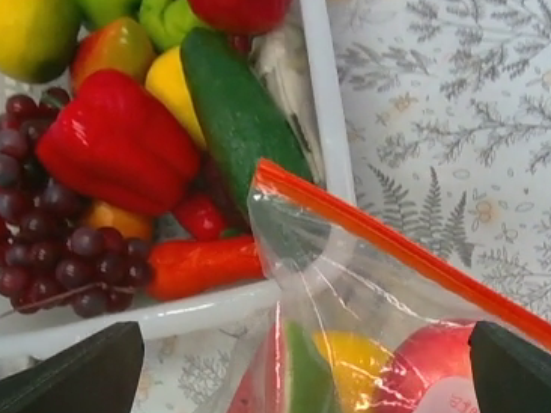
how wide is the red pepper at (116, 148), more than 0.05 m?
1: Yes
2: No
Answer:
1
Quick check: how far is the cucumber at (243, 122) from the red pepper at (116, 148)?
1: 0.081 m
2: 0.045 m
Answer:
1
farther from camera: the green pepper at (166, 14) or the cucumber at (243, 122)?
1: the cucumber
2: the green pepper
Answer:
2
